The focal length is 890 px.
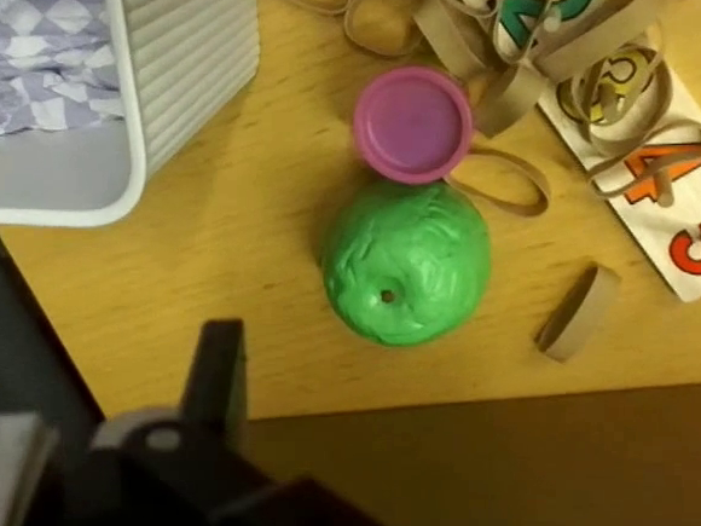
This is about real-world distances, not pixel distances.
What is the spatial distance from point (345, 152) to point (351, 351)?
0.386 feet

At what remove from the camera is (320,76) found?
434 mm

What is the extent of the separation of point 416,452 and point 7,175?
246mm

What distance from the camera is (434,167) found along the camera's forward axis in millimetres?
385

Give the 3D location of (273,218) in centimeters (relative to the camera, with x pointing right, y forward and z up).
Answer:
(-4.1, 47.5, 2.4)

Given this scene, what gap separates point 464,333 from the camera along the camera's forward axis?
1.569ft

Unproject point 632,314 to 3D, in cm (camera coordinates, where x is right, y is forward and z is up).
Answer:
(14.2, 45.2, -2.6)

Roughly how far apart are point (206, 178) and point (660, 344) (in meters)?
0.251

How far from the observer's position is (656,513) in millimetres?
377

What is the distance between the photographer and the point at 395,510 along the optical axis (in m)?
0.424

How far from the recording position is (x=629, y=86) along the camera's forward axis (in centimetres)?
39.4

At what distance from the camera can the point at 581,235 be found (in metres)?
0.439

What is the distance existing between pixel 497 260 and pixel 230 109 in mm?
157

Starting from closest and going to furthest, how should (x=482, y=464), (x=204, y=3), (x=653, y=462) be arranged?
(x=204, y=3), (x=653, y=462), (x=482, y=464)

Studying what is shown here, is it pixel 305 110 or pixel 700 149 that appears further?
pixel 305 110

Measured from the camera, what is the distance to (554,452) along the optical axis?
0.436 meters

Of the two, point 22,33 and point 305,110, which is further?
point 305,110
